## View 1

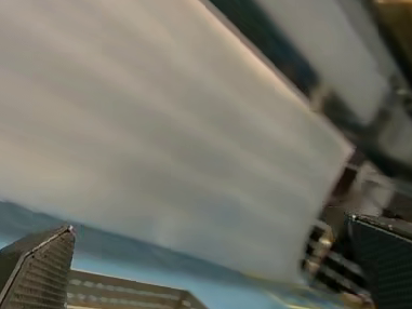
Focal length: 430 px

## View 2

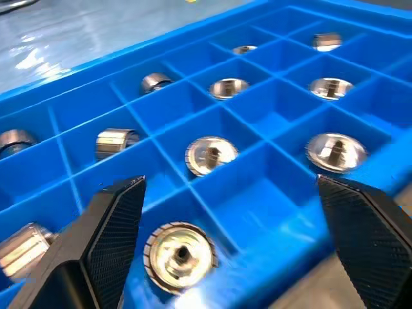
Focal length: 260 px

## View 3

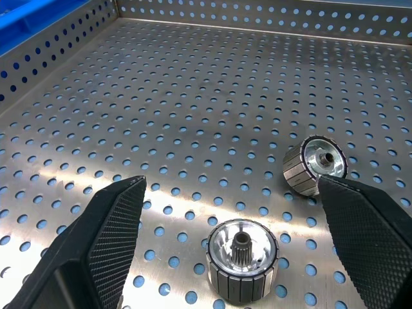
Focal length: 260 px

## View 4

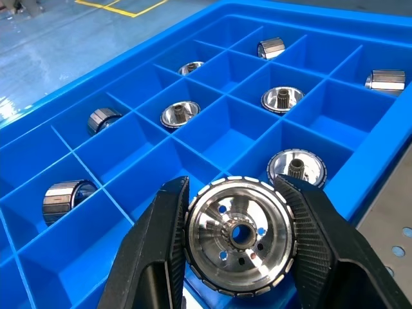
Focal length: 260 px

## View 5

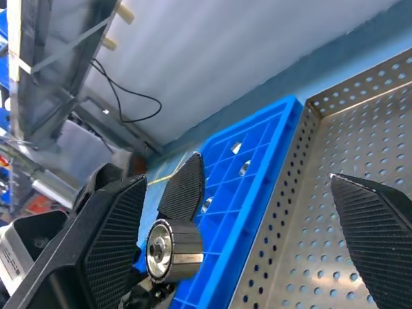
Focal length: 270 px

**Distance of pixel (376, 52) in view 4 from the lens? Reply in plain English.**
Pixel (376, 52) in view 4 has a depth from the camera of 18.1 cm.

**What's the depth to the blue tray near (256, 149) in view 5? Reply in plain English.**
The range from the camera to the blue tray near (256, 149) in view 5 is 42.0 cm.

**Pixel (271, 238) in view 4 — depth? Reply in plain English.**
The distance from the camera to pixel (271, 238) in view 4 is 7.9 cm.

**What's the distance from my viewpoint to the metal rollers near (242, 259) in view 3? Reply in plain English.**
The metal rollers near (242, 259) in view 3 sits 13.0 cm from the camera.

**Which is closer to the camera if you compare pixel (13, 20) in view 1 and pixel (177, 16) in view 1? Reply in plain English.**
Of pixel (13, 20) in view 1 and pixel (177, 16) in view 1, the camera is closer to pixel (13, 20) in view 1.

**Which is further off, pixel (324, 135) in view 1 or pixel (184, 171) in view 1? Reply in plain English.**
Between pixel (324, 135) in view 1 and pixel (184, 171) in view 1, the one lying at greater depth is pixel (324, 135) in view 1.

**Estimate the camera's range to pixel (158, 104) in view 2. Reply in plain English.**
The estimated depth of pixel (158, 104) in view 2 from the camera is 21.2 cm.

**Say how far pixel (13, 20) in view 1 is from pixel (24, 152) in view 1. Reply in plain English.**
Straight-line distance, pixel (13, 20) in view 1 to pixel (24, 152) in view 1: 17.1 cm.

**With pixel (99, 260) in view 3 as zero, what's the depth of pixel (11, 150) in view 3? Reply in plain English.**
Pixel (11, 150) in view 3 sits deeper in the scene than pixel (99, 260) in view 3, by 15.8 cm.

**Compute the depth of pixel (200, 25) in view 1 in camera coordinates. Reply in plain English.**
Pixel (200, 25) in view 1 sits 71.9 cm from the camera.

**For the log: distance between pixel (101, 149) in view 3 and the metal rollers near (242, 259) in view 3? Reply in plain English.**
The metal rollers near (242, 259) in view 3 lies at a distance from pixel (101, 149) in view 3 of about 15.2 cm.

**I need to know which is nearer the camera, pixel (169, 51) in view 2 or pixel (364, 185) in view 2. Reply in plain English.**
Between pixel (364, 185) in view 2 and pixel (169, 51) in view 2, the nearer to the camera turns out to be pixel (364, 185) in view 2.

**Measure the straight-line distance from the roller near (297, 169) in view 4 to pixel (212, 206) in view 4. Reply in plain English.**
Going straight from the roller near (297, 169) in view 4 to pixel (212, 206) in view 4 covers 8.1 cm.

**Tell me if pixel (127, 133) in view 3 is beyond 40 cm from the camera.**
no

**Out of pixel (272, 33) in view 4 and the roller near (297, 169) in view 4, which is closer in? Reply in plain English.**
Weighing pixel (272, 33) in view 4 against the roller near (297, 169) in view 4 for camera distance, the nearer is the roller near (297, 169) in view 4.

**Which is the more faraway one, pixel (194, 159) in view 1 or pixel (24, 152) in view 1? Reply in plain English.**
Of pixel (194, 159) in view 1 and pixel (24, 152) in view 1, the one farther from the camera is pixel (194, 159) in view 1.

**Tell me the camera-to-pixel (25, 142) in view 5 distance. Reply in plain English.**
The z-distance from the camera to pixel (25, 142) in view 5 is 83.8 cm.

